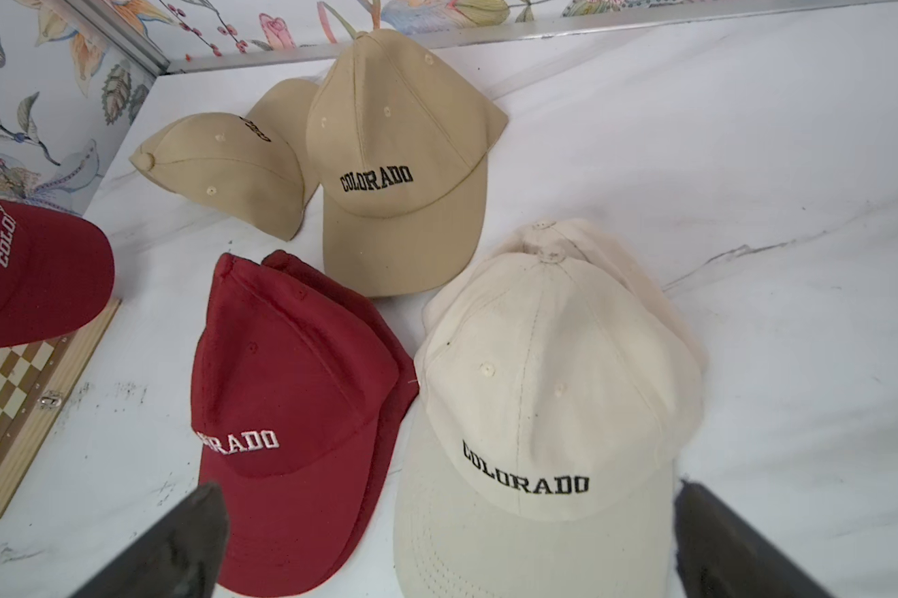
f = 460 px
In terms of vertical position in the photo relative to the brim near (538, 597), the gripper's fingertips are further up.
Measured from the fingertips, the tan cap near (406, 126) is 34.8 centimetres away.
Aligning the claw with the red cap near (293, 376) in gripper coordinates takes 10.9 centimetres left and 12.4 centimetres down.
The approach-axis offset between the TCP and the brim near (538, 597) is 9.3 centimetres.
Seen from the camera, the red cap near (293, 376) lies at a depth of 31.6 centimetres.
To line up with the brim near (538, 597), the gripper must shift right.
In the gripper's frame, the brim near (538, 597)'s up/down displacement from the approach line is 20.0 centimetres down.
